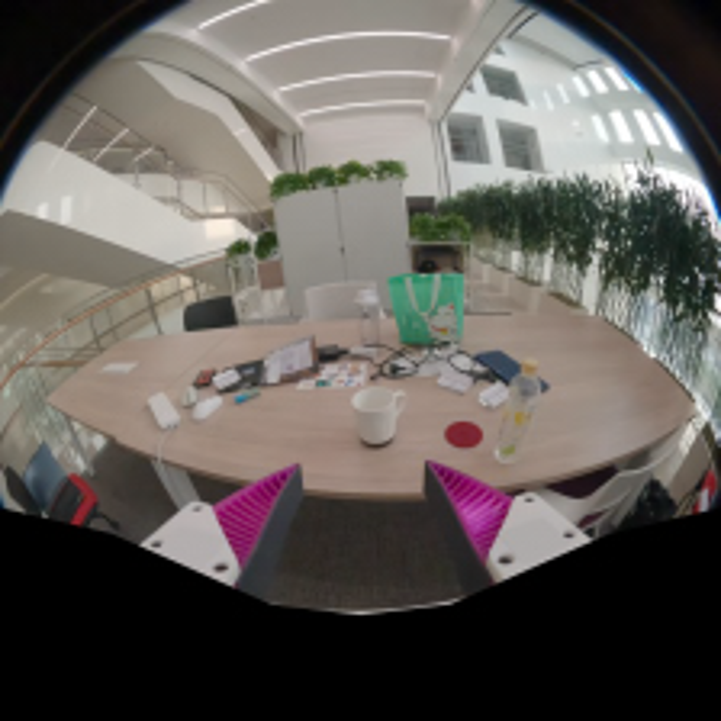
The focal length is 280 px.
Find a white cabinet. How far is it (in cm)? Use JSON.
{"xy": [342, 236], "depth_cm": 306.2}
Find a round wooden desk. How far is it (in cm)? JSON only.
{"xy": [323, 445], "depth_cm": 62.2}
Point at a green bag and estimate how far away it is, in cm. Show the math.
Pixel: (429, 307)
Endpoints: (394, 310), (461, 310)
Size in the image = 461 - 394 = 67 px
True size ≈ 24.6 cm
Distance = focal length · true size / size in the image = 280 · 24.6 / 67 = 102.8 cm
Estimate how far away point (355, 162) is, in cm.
275.8
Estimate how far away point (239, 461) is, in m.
0.582
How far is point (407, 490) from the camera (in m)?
0.485
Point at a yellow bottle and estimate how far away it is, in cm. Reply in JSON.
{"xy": [513, 420], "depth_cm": 45.0}
